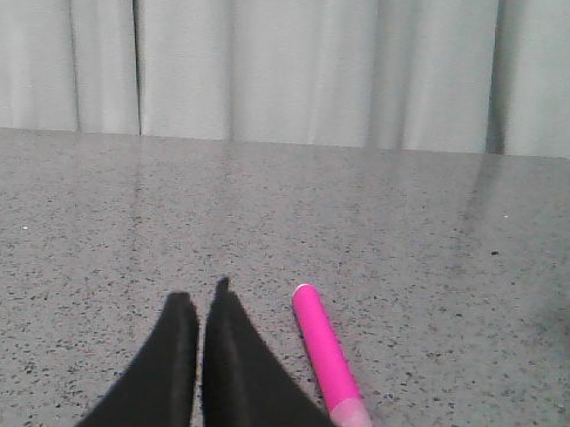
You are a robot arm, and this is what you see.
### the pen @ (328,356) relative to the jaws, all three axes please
Right: 0.06 m, down: 0.10 m, forward: 0.12 m.

